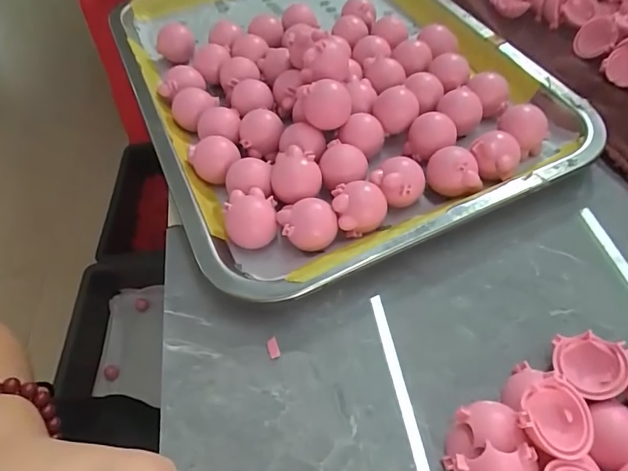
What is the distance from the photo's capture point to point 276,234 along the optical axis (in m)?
0.256

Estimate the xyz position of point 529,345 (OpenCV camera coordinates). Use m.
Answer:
(0.106, 0.054, 0.214)

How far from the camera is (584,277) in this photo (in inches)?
9.18

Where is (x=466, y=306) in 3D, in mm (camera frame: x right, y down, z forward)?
(80, 38, 231)

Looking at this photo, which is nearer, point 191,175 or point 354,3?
point 191,175

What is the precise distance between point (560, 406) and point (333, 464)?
0.098 m

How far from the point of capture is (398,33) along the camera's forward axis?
378 mm

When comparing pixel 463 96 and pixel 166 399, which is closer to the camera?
pixel 166 399

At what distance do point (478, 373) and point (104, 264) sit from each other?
3.336 feet

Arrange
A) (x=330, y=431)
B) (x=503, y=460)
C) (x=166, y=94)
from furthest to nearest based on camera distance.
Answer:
(x=166, y=94), (x=330, y=431), (x=503, y=460)

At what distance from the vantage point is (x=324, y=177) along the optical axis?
262 millimetres

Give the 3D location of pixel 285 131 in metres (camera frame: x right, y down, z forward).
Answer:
(-0.018, -0.066, 0.284)

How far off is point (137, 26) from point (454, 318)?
0.361 meters

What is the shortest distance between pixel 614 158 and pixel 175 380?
0.948 ft

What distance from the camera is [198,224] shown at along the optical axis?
244 mm

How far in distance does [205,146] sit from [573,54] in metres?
0.296

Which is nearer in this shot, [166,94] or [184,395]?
[184,395]

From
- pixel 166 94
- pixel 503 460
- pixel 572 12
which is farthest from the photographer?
pixel 572 12

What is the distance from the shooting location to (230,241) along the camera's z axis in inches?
10.02

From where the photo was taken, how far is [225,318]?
0.239 m

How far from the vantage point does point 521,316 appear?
0.225 metres

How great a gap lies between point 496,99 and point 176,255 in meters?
0.229

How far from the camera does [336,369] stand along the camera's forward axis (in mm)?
216
